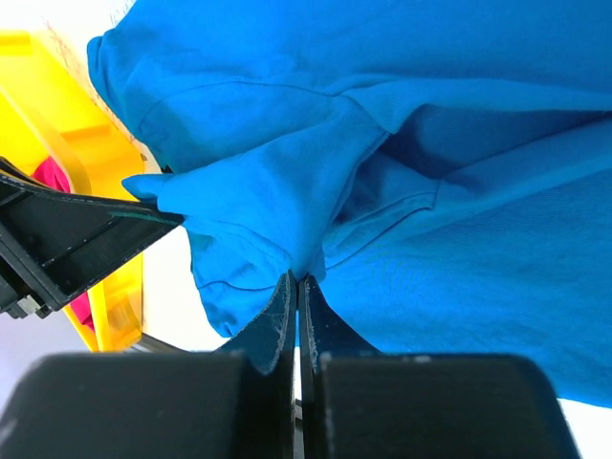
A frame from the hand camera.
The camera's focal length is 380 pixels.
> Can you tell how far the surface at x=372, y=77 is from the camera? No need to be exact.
5 inches.
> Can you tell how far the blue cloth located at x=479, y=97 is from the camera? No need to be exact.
5 inches.
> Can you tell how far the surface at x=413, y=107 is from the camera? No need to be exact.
5 inches.
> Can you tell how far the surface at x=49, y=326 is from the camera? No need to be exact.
24 inches.
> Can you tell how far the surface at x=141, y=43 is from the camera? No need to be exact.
9 inches.
